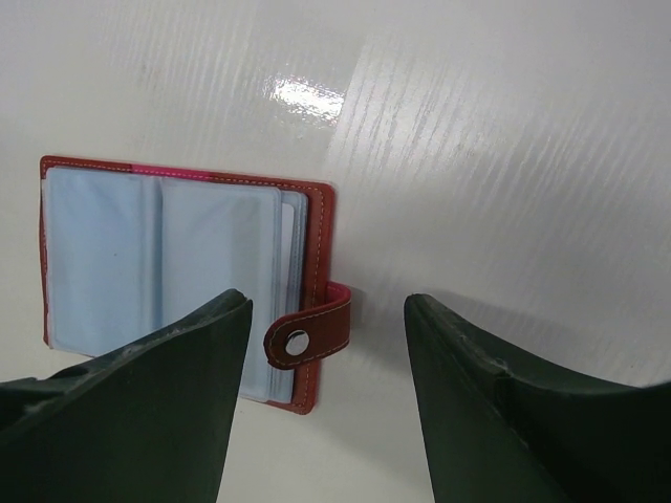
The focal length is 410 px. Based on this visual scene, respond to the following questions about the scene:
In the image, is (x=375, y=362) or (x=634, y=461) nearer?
(x=634, y=461)

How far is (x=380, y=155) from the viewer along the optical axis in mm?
164

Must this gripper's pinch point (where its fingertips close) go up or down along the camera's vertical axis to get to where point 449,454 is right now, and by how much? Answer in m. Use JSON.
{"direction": "down", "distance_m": 0.028}

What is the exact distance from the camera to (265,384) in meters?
0.188

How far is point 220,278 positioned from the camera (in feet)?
0.595

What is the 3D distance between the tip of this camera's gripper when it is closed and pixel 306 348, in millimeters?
19

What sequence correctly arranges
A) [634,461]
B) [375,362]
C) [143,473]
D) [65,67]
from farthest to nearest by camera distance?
[65,67], [375,362], [143,473], [634,461]

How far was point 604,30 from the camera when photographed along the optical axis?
0.447ft

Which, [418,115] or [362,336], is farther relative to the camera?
[362,336]

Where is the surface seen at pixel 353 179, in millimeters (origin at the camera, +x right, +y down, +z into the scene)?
(9, -28, 169)

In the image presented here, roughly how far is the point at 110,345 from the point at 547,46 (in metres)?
0.232

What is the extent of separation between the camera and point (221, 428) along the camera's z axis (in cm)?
11.4

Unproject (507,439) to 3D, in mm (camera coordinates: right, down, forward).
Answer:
(27, 29, 63)

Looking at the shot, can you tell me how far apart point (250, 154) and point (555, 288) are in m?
0.135

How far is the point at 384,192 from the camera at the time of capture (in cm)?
16.6

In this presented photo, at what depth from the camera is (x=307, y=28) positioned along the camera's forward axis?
16.5cm

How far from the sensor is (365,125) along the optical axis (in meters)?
0.164

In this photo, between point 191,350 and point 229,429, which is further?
point 229,429

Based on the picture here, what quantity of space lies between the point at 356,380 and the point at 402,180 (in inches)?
3.50

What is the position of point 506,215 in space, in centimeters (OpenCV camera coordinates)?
(6.5, -1.2, 15.4)

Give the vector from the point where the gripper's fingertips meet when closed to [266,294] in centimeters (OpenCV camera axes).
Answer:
(-2.6, 0.1, 2.9)

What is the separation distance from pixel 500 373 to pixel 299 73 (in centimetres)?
14.1

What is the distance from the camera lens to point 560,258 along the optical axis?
150mm

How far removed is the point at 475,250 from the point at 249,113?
0.363 feet

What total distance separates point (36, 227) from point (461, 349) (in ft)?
0.775

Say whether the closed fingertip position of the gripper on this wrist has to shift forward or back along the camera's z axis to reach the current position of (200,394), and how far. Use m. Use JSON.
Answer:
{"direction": "back", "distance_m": 0.054}

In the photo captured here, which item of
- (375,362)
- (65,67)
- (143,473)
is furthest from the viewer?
(65,67)
